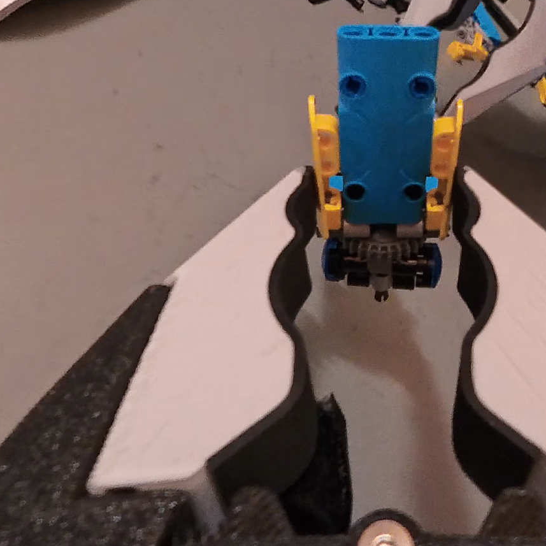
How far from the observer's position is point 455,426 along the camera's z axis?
0.258 feet

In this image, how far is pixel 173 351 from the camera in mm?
86

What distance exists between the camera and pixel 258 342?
0.09 m

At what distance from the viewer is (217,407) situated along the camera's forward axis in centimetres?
7.6

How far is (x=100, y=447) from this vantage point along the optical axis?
0.246 ft

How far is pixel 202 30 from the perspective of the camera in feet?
0.86
